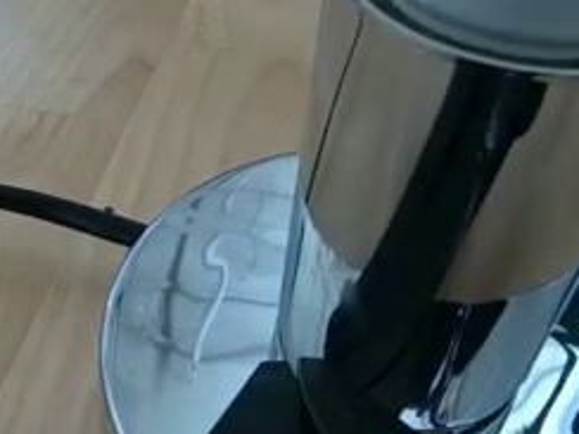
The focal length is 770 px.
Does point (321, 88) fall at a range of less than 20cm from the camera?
Yes.
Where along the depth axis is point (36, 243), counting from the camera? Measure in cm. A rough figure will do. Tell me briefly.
It's roughly 16cm from the lens.
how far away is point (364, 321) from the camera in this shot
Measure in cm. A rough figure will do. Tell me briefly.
I'd say 9cm.
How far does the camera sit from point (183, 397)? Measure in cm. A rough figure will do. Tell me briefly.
Roughly 12cm from the viewpoint.
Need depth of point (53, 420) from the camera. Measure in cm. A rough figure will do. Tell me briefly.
Its depth is about 13cm.
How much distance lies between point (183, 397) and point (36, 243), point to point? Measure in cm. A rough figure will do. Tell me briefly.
It comes to 6cm.
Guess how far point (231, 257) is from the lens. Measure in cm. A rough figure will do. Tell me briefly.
Looks like 14cm.
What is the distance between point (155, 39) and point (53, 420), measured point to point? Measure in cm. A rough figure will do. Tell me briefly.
roughly 13cm
